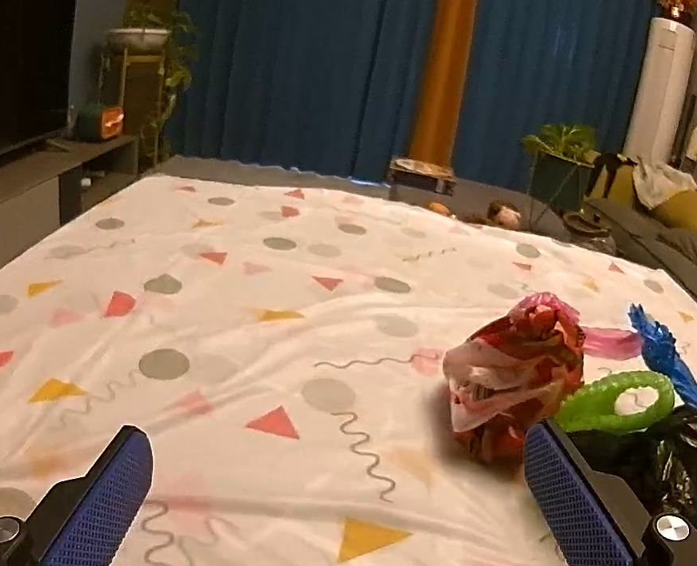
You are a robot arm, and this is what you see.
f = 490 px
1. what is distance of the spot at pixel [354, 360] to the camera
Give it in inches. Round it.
About 12 inches
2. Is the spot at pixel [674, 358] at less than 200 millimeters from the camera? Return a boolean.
False
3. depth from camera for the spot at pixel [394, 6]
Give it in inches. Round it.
About 109 inches
